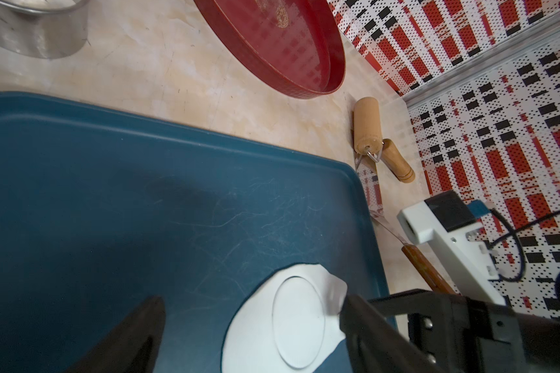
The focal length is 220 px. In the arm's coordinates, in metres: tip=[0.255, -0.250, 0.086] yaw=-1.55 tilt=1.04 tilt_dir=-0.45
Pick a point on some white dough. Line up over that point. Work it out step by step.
White dough: pixel (283, 335)
Going straight down, the gripper lands at: (190, 300)
Error right in the picture: about 0.079 m
Error up in the picture: about -0.026 m
Picture right, in the arm's axes = (cos(yaw), sin(yaw)) = (cos(-1.55), sin(-1.55)) = (0.021, -1.000)
Picture up, in the arm's axes = (-sin(yaw), cos(yaw)) = (1.000, 0.021)
Move = error right * picture right + error up * picture up = 0.079 * (0.021, -1.000) + (-0.026) * (1.000, 0.021) = (-0.024, -0.080) m
New position = tip + move = (0.255, -0.250) + (-0.024, -0.080) = (0.231, -0.330) m
Length of the move = sqrt((-0.024)^2 + (-0.080)^2) = 0.084 m
Lined up before the move (within 0.02 m)? 0.084 >= 0.02, so no
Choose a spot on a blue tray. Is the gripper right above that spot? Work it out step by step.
Blue tray: pixel (96, 207)
Going straight down, the gripper lands at: (190, 300)
Error right in the picture: about -0.063 m
Error up in the picture: about 0.047 m
Picture right, in the arm's axes = (cos(yaw), sin(yaw)) = (cos(-1.55), sin(-1.55)) = (0.021, -1.000)
Picture up, in the arm's axes = (-sin(yaw), cos(yaw)) = (1.000, 0.021)
Move = error right * picture right + error up * picture up = -0.063 * (0.021, -1.000) + 0.047 * (1.000, 0.021) = (0.046, 0.064) m
New position = tip + move = (0.255, -0.250) + (0.046, 0.064) = (0.301, -0.186) m
Length of the move = sqrt(0.046^2 + 0.064^2) = 0.079 m
Lined up (within 0.02 m)? 0.079 >= 0.02, so no
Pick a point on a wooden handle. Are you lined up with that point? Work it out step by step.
Wooden handle: pixel (430, 275)
Going straight down, the gripper lands at: (190, 300)
Error right in the picture: about 0.278 m
Error up in the picture: about 0.018 m
Picture right, in the arm's axes = (cos(yaw), sin(yaw)) = (cos(-1.55), sin(-1.55)) = (0.021, -1.000)
Picture up, in the arm's axes = (-sin(yaw), cos(yaw)) = (1.000, 0.021)
Move = error right * picture right + error up * picture up = 0.278 * (0.021, -1.000) + 0.018 * (1.000, 0.021) = (0.024, -0.278) m
New position = tip + move = (0.255, -0.250) + (0.024, -0.278) = (0.279, -0.528) m
Length of the move = sqrt(0.024^2 + (-0.278)^2) = 0.279 m
Lined up (within 0.02 m)? 0.279 >= 0.02, so no
